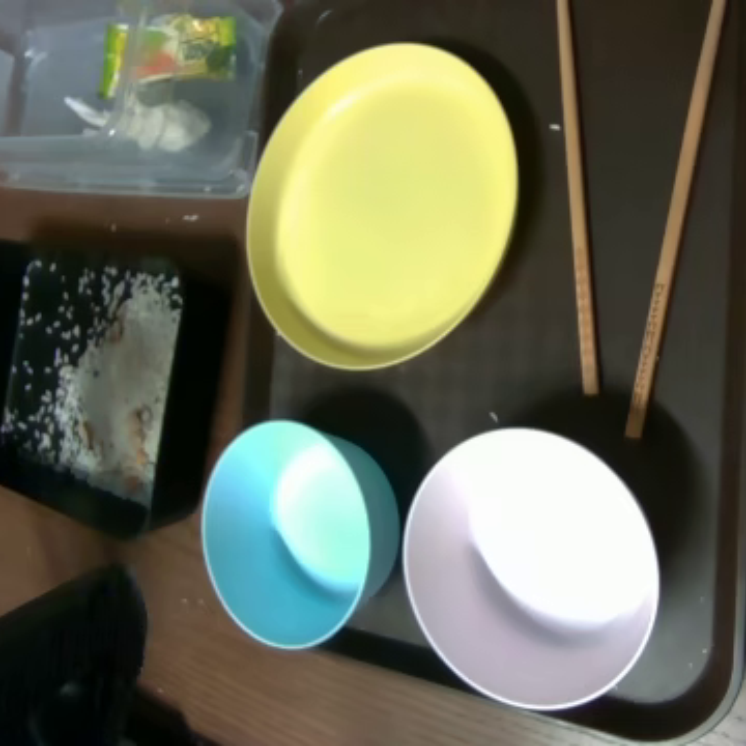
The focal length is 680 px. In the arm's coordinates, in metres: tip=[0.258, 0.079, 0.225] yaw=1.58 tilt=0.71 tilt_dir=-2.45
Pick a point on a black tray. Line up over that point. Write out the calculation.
Black tray: pixel (494, 380)
Where the gripper would land: (713, 495)
Gap right in the image ~ -0.108 m
Gap up in the image ~ 0.054 m
Image right, in the arm's axes = (cos(yaw), sin(yaw)) = (cos(1.58), sin(1.58)) = (-0.009, 1.000)
Image up, in the arm's axes = (-sin(yaw), cos(yaw)) = (-1.000, -0.009)
Move = gap right * image right + gap up * image up = -0.108 * (-0.009, 1.000) + 0.054 * (-1.000, -0.009) = (-0.053, -0.108) m
Goal = tip + move = (0.258, 0.079) + (-0.053, -0.108) = (0.205, -0.029) m
Length of the move = sqrt((-0.053)**2 + (-0.108)**2) = 0.120 m
Lined up before the move (within 0.02 m)? 0.120 >= 0.02, so no
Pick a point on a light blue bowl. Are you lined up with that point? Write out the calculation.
Light blue bowl: pixel (299, 514)
Where the gripper would land: (713, 495)
Gap right in the image ~ -0.233 m
Gap up in the image ~ -0.022 m
Image right, in the arm's axes = (cos(yaw), sin(yaw)) = (cos(1.58), sin(1.58)) = (-0.009, 1.000)
Image up, in the arm's axes = (-sin(yaw), cos(yaw)) = (-1.000, -0.009)
Move = gap right * image right + gap up * image up = -0.233 * (-0.009, 1.000) + (-0.022) * (-1.000, -0.009) = (0.024, -0.233) m
Goal = tip + move = (0.258, 0.079) + (0.024, -0.233) = (0.282, -0.154) m
Length of the move = sqrt(0.024**2 + (-0.233)**2) = 0.234 m
Lined up (within 0.02 m)? 0.234 >= 0.02, so no
